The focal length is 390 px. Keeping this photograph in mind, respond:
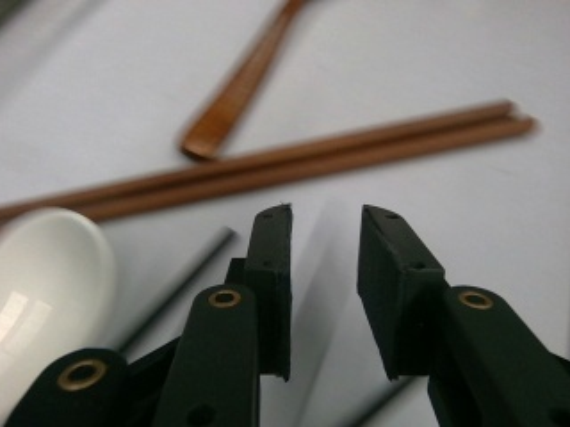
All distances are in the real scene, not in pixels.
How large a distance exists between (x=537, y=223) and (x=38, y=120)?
20.2 cm

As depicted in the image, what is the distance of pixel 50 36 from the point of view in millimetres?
180

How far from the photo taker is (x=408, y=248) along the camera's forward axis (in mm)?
79

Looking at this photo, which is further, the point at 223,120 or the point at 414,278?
the point at 223,120

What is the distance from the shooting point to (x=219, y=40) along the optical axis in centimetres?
18.3

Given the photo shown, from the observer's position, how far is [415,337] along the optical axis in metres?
0.073

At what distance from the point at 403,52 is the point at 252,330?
0.167 metres

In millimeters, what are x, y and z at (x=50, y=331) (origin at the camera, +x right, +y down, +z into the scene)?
(-66, 33, 110)

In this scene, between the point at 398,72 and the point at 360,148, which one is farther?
the point at 398,72

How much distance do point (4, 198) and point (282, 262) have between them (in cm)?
12.3

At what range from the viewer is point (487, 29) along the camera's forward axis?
7.60 inches

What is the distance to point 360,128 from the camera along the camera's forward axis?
162mm

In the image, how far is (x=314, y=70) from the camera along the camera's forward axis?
0.176 m

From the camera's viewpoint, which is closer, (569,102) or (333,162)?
(333,162)

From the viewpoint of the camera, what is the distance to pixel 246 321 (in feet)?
0.211

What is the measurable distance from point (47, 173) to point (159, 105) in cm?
5.1

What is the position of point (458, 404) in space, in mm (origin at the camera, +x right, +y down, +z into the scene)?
(28, 31, 62)

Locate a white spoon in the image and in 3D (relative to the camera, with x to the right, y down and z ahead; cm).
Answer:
[11, 294], at (-7.9, 2.3, 11.2)
